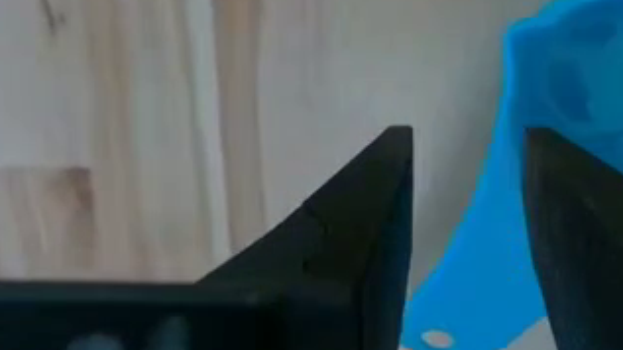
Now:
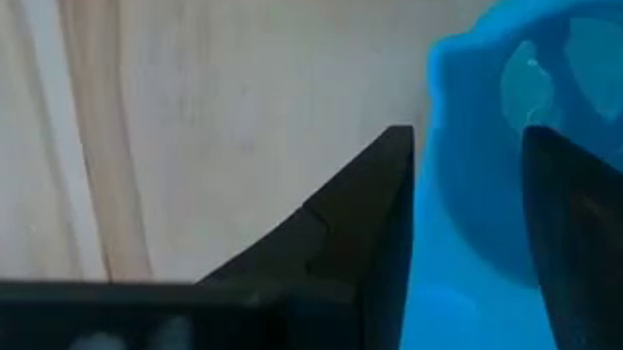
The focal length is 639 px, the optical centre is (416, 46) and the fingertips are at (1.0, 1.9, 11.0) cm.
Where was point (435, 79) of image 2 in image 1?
[509, 53]
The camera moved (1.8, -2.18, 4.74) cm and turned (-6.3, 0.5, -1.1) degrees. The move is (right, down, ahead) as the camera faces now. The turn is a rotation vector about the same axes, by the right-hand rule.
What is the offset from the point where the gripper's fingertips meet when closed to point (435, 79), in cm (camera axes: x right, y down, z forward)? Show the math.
In image 1: (509, 53)
Lens distortion: small
Without the rotation = (509, 53) rotated by (6.3, -0.5, 1.1) degrees = (504, -16)
Parallax in y = -16 − 79 = -95 px
Pixels from centre = -16 − 46 = -62 px
Depth = (focal length × move down − pixels from centre × move ahead) ÷ parallax = (639 × (-2.18) − (-62) × 4.74) ÷ (-95) = (-1393.02 − (-293.88)) ÷ (-95) = -1099.14 ÷ (-95) = 11.6 cm
Right of the camera = (x − centre x) × depth ÷ focal length = (435 − 416) × 11.6 ÷ 639 = 0.3 cm
Down from the camera = (y − centre y) × depth ÷ focal length = (79 − 46) × 11.6 ÷ 639 = 0.6 cm
From the fingertips = (right, down, depth) − fingertips = (0.3, 0.6, 11.6) − (1.0, 1.9, 11.0) = (-0.7, -1.3, 0.6) cm
Between the fingers? maybe
